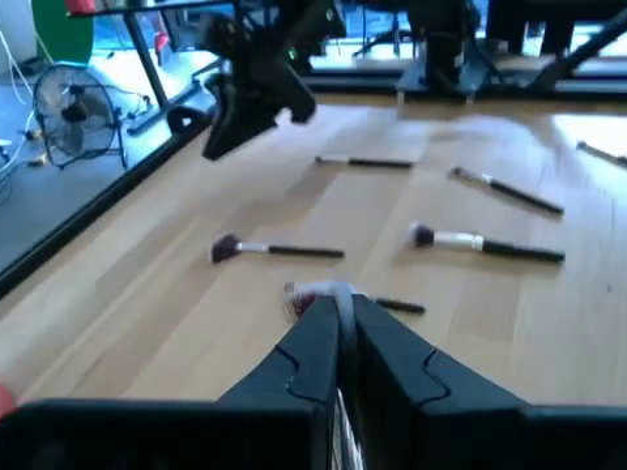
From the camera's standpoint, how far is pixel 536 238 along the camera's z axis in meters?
0.431

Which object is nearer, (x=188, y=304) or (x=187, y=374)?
(x=187, y=374)

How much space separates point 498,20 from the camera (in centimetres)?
79.9

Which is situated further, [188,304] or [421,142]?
[421,142]

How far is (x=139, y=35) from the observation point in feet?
8.995

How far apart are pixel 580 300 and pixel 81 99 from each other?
278.8 cm

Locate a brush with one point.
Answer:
(399,306)

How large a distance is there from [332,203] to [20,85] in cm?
435.3

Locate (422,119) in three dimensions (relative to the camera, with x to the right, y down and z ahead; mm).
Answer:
(162, -173, 646)

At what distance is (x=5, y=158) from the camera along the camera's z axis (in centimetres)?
275.5

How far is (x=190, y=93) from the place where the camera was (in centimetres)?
317.2

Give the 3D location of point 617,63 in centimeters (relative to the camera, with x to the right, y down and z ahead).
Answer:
(46.3, -26.2, 67.3)

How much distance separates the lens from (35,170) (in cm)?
260.2

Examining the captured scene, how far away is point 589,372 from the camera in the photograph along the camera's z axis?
0.322m

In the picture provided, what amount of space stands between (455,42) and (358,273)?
0.409 meters

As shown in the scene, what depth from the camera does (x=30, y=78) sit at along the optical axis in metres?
3.577

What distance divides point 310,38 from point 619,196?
1.192 ft

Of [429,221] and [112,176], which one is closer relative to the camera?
[429,221]
